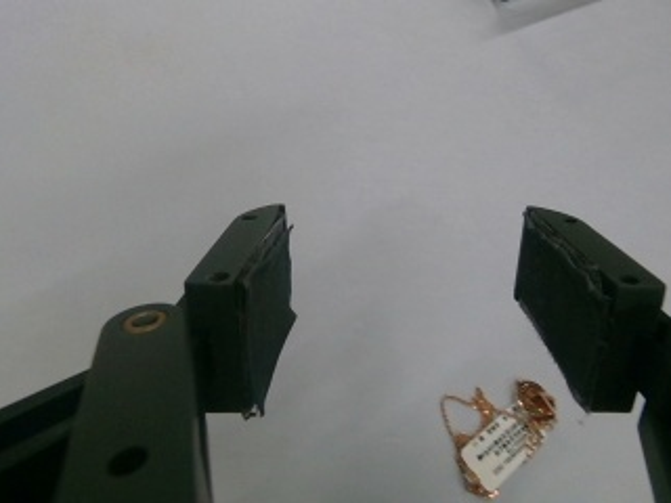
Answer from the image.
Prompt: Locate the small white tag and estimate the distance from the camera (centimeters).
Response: column 495, row 434, 14.4 cm

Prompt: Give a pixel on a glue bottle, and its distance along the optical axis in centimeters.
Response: no glue bottle visible

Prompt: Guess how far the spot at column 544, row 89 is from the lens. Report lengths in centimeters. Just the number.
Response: 22.1

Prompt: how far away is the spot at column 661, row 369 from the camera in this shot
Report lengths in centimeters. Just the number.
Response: 6.7

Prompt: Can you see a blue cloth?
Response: no

